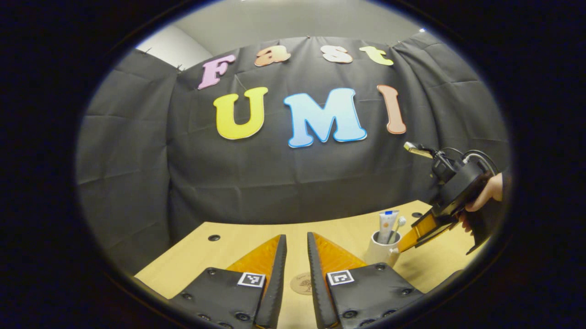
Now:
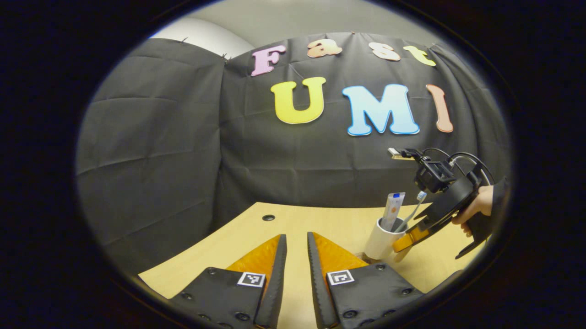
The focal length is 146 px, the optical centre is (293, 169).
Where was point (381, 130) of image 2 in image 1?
[323, 138]
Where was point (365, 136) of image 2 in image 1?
[306, 147]
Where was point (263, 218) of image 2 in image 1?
[208, 238]
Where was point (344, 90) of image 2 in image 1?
[286, 99]
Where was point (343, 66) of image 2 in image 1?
[288, 74]
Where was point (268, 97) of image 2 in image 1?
[211, 111]
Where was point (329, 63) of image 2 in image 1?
[274, 71]
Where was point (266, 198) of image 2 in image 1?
[213, 218]
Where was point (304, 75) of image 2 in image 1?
[247, 86]
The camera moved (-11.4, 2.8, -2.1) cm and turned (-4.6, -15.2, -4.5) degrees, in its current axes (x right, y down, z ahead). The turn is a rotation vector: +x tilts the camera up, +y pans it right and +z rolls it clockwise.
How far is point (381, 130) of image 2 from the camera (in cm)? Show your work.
Same point in image 1: (323, 138)
Lens distortion: too large to triangulate
Estimated depth ≈ 67.2 cm
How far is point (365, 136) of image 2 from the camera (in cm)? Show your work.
Same point in image 1: (306, 147)
Lens distortion: too large to triangulate
Estimated depth ≈ 70.9 cm
